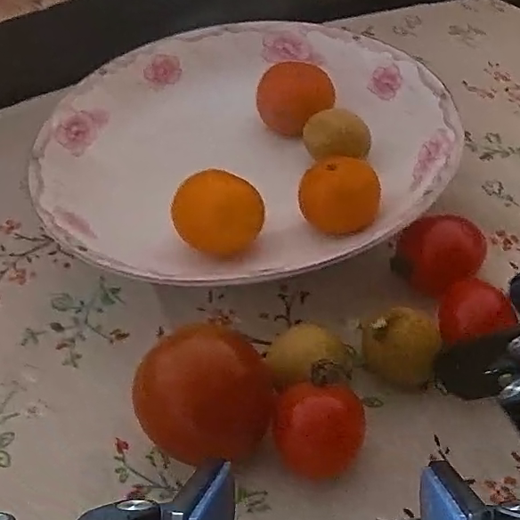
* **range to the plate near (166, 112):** 12in
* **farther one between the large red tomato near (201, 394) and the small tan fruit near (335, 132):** the small tan fruit
